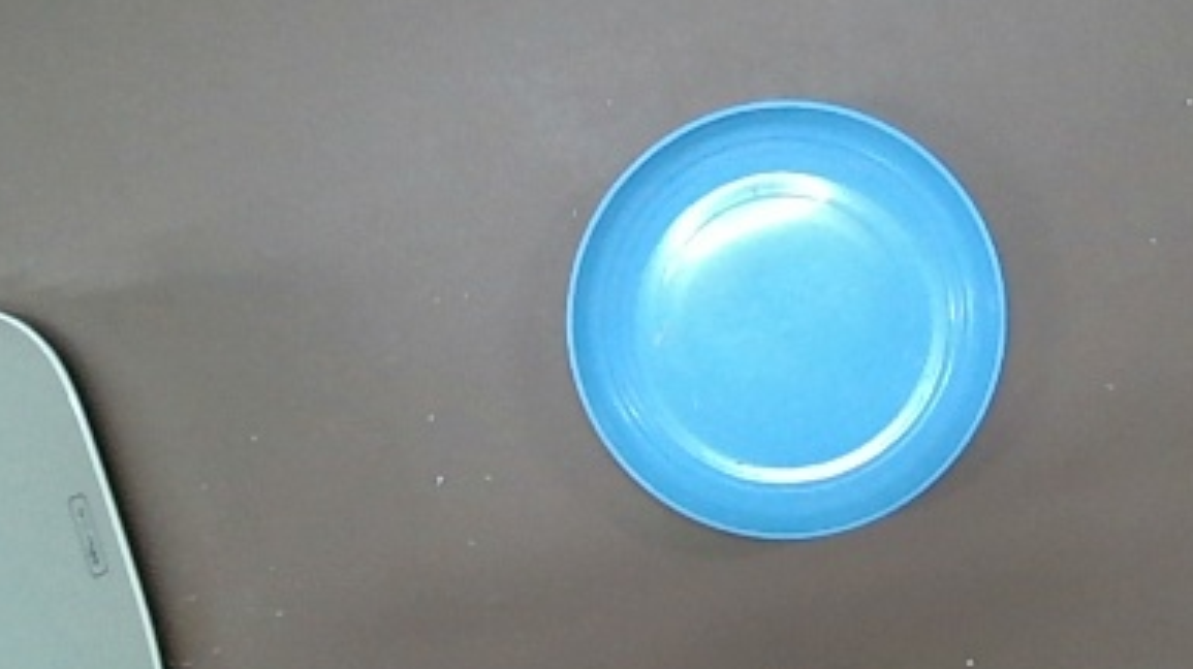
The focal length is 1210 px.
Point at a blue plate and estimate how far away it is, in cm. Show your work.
Location: (785, 292)
Edges: (568, 320), (1005, 320)
Size in the image = 1005 − 568 = 437 px
Real size ≈ 19.8 cm
Distance = focal length × real size / size in the image = 1210 × 19.8 / 437 = 54.8 cm
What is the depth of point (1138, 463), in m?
0.573
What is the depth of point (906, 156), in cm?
54.0
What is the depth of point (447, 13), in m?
0.552
